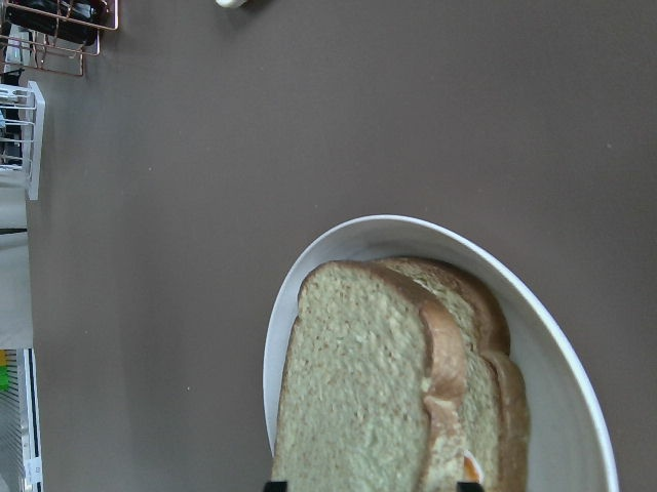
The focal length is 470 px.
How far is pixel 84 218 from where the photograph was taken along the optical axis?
0.73 m

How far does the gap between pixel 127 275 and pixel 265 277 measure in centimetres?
31.0

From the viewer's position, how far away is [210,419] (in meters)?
0.41

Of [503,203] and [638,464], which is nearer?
[638,464]

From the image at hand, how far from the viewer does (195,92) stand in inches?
16.61

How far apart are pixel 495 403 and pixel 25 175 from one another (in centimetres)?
120.0

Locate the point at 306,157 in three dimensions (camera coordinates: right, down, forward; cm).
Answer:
(-1.5, -5.6, 30.3)

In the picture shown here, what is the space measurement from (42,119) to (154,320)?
2.296 feet

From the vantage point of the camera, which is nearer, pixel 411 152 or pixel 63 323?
pixel 411 152

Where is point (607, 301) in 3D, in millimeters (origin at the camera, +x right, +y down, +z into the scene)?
(100, 21, 170)

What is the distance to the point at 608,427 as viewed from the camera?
0.17 meters

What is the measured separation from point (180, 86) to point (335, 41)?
0.22m

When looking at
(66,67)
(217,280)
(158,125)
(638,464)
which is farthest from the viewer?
(66,67)

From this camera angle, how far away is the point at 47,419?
1021mm

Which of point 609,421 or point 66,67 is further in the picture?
point 66,67

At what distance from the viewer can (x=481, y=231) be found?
0.684 feet

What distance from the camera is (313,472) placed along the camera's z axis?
0.19 meters

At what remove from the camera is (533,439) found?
0.613 ft

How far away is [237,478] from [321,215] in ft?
0.77

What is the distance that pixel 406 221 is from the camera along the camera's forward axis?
0.20 m

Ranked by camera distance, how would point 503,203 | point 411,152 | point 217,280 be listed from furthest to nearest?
point 217,280 → point 411,152 → point 503,203

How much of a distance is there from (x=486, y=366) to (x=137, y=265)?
1.529ft

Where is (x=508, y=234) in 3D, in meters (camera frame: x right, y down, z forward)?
(0.075, -0.004, 0.199)
